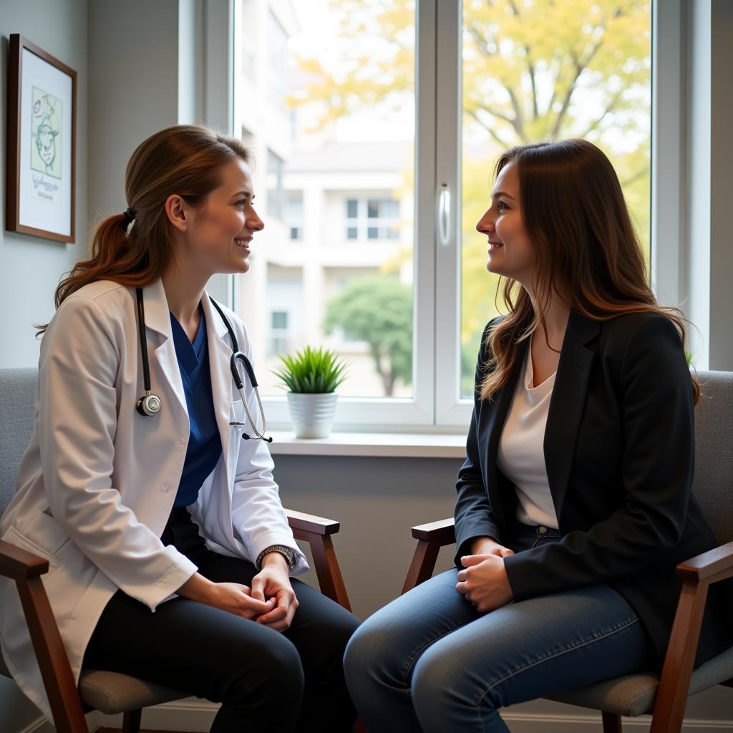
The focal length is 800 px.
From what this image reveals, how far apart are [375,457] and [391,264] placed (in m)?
0.59

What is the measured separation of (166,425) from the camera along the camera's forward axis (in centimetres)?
142

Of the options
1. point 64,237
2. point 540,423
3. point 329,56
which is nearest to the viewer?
point 540,423

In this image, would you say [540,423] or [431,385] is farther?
[431,385]

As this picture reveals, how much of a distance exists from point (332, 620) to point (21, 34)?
1460 millimetres

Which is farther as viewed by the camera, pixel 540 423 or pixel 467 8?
pixel 467 8

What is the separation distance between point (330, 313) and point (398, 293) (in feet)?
0.70

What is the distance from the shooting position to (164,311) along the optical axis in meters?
1.47

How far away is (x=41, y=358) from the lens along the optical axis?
135 cm

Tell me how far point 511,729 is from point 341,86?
187 centimetres

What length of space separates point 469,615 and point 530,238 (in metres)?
0.69

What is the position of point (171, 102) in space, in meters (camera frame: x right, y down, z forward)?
(-0.52, -0.71, 2.15)

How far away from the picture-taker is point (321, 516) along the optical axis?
7.11ft

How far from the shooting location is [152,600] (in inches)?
51.0

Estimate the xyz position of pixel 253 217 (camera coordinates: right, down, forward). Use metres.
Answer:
(-0.23, -0.30, 1.63)

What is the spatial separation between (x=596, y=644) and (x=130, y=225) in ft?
3.90

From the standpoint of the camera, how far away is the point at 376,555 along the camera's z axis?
2131 millimetres

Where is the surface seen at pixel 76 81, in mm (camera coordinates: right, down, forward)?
(-753, -740, 2080)

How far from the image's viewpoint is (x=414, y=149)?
2348mm

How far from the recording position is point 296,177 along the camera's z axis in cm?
240

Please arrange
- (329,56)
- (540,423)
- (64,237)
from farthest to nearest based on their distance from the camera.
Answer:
(329,56) → (64,237) → (540,423)

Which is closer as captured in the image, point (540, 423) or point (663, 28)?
point (540, 423)

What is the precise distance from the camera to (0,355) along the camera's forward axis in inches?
69.7
